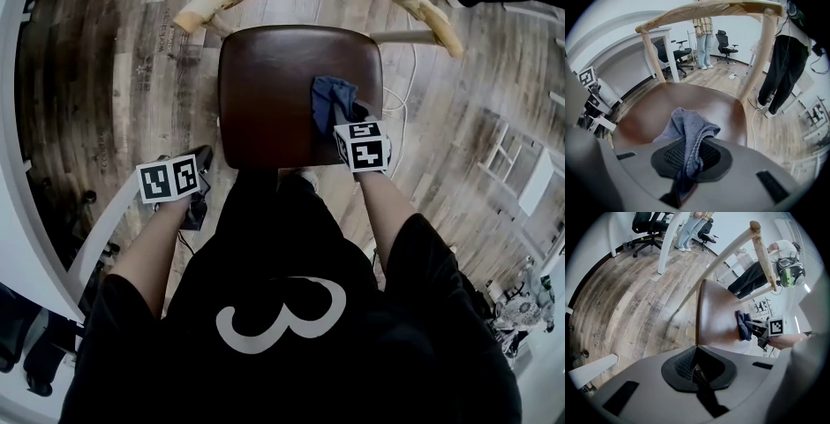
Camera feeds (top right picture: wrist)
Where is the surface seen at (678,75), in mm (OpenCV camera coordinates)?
(-318, -619, 1179)

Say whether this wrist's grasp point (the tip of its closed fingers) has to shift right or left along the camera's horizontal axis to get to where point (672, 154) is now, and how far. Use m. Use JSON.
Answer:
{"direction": "left", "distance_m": 0.021}

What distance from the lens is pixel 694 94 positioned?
0.195m

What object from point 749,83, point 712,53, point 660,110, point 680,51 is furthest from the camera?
point 712,53

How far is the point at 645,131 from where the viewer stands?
13.0 cm

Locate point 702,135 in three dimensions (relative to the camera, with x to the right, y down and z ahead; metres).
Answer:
(0.010, 0.043, 0.085)

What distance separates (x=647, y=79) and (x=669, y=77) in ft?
1.867

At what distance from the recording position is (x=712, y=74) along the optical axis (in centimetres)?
112.9

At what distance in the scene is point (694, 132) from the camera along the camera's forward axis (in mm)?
85

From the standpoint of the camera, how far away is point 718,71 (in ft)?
4.034

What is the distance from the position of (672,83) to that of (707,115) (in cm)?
20.0

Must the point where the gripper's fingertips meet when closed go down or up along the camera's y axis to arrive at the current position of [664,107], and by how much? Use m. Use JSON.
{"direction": "up", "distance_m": 0.048}

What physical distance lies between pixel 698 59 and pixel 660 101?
4.745 ft

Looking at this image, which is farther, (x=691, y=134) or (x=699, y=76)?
(x=699, y=76)

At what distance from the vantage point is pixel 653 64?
0.197 m

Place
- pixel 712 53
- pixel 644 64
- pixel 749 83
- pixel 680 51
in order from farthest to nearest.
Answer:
1. pixel 712 53
2. pixel 644 64
3. pixel 680 51
4. pixel 749 83

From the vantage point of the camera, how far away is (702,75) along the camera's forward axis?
112.2 centimetres

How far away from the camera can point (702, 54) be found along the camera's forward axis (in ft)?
3.547

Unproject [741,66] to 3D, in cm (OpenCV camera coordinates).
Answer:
(149.0, -124.6, 152.2)

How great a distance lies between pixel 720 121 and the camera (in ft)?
0.446

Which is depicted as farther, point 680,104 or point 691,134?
point 680,104

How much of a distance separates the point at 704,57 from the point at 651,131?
1.549 meters

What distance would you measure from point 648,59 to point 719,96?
1584mm

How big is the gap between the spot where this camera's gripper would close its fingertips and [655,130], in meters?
0.092

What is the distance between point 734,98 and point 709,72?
1231 mm

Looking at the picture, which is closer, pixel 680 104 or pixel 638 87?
pixel 680 104

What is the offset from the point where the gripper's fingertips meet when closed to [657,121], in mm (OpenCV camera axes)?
(-91, -14, 40)
